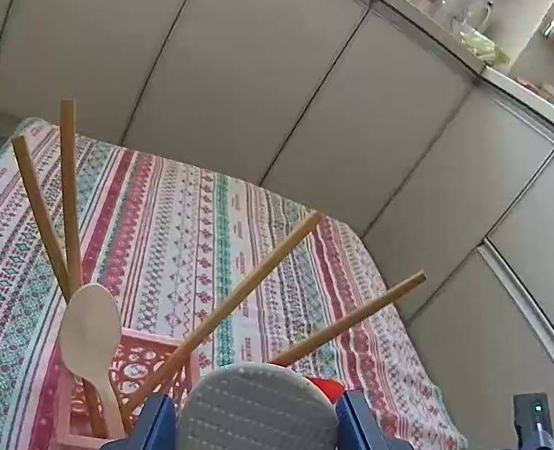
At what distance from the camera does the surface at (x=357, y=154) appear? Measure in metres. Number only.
1.254

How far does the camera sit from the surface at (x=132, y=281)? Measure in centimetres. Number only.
41.8

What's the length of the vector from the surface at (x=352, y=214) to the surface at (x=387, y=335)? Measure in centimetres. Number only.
83.1

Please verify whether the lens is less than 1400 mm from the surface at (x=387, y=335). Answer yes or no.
yes

